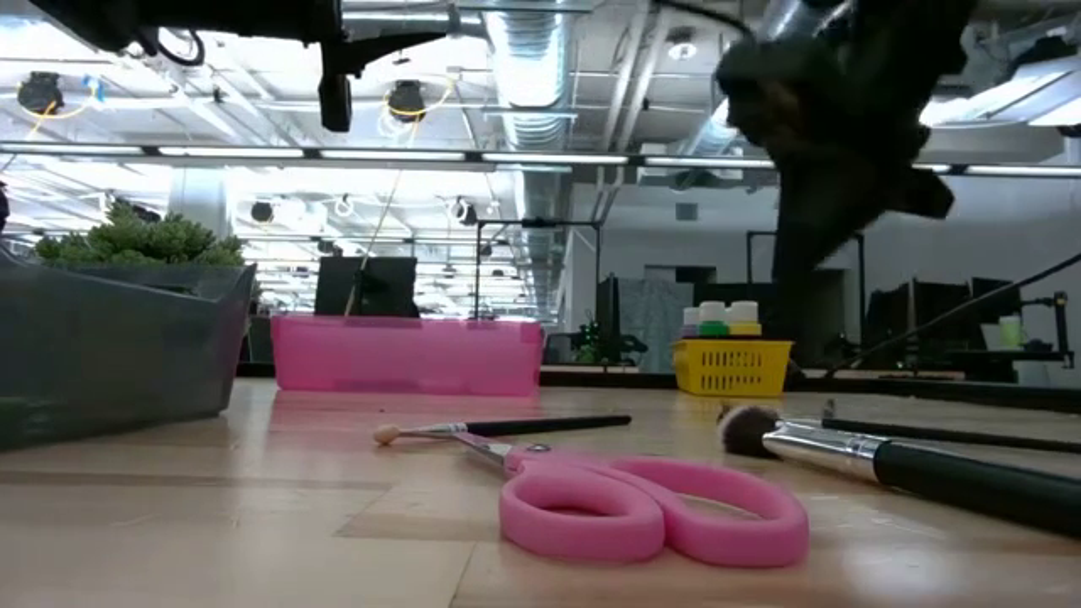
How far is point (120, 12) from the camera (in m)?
0.36
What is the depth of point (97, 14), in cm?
37.9
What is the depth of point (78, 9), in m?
0.37
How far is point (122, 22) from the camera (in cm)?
36.8
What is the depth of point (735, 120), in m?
0.36
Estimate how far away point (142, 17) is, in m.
0.37
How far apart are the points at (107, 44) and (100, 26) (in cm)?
2.2
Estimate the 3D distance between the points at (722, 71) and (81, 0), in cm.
41.5
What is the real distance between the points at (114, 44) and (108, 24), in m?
0.02
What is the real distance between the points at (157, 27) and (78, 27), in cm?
5.3
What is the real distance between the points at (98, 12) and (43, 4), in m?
0.03
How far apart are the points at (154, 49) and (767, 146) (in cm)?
41.5
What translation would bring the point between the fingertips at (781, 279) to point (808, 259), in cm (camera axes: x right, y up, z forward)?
1.0, 1.1, -1.2
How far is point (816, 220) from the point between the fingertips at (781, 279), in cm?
4.0
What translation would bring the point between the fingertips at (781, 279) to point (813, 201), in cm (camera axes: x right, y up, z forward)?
0.9, 4.2, -1.9
